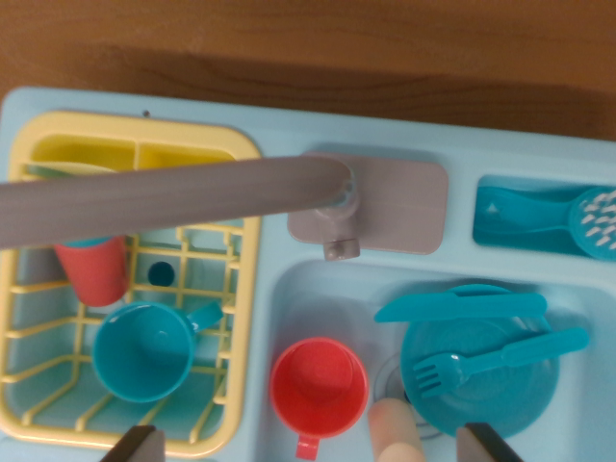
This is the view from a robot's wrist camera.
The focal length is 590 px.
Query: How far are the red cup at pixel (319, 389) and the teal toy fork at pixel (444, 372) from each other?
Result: Approximately 8 cm
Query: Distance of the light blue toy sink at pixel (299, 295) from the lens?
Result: Approximately 38 cm
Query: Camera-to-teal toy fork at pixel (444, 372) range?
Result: Approximately 38 cm
